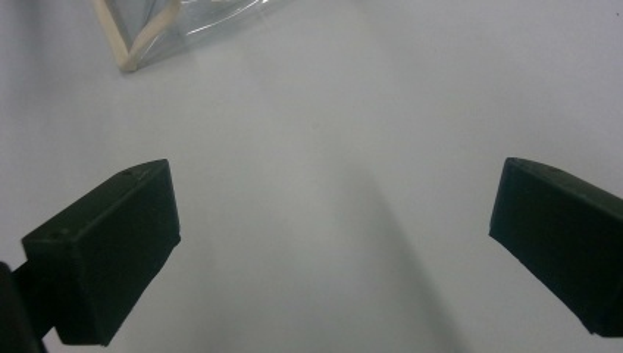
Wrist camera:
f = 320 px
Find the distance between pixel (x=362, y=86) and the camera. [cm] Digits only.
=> 19.8
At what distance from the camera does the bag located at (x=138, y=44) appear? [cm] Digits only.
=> 21.2
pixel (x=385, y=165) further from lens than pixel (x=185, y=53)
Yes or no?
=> No.
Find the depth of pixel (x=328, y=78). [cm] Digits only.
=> 20.4
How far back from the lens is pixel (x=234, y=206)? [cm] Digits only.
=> 17.9
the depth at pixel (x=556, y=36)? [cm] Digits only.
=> 19.5
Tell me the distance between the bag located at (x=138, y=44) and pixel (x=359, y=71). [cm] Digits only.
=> 14.7
